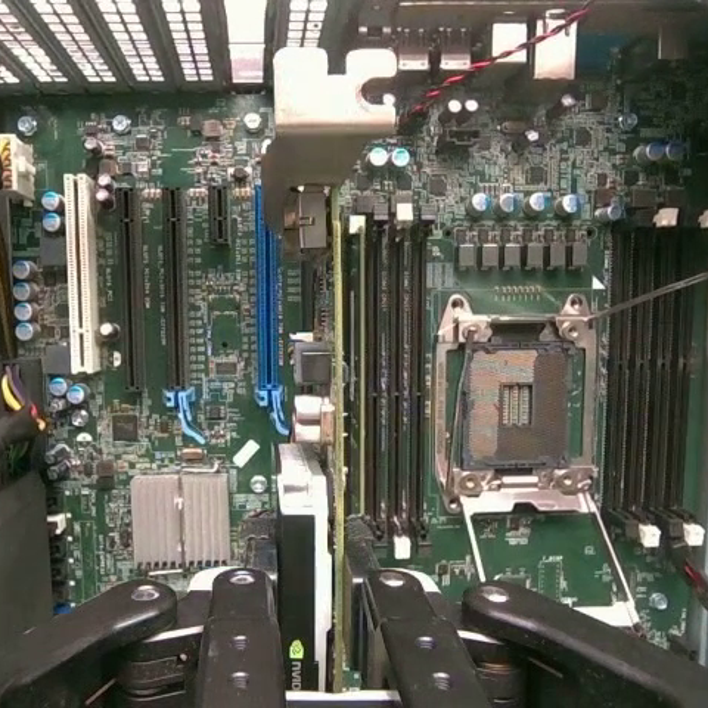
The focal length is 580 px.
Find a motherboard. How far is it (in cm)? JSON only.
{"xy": [173, 325], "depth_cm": 26.2}
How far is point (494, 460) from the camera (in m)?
0.27
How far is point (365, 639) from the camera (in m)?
0.10
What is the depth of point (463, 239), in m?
0.27
